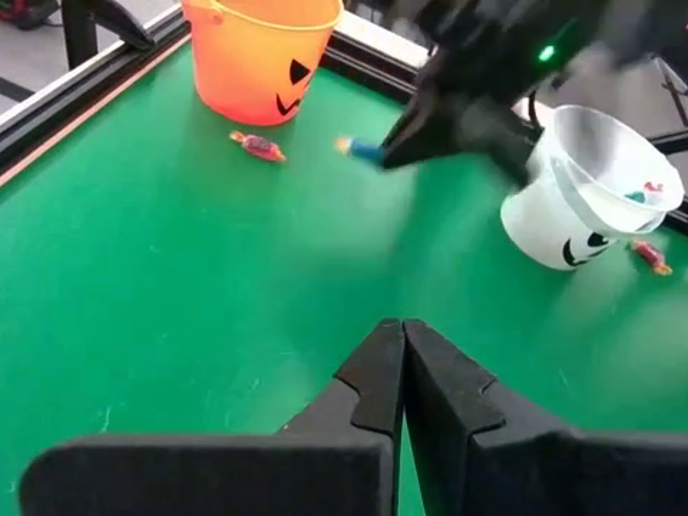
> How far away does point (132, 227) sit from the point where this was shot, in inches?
14.4 inches
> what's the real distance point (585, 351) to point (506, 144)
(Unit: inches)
10.0 inches
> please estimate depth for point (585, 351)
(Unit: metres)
0.421 metres
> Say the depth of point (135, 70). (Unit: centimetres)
47.7 centimetres
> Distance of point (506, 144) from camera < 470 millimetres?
yes
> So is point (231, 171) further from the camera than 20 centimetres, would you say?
yes
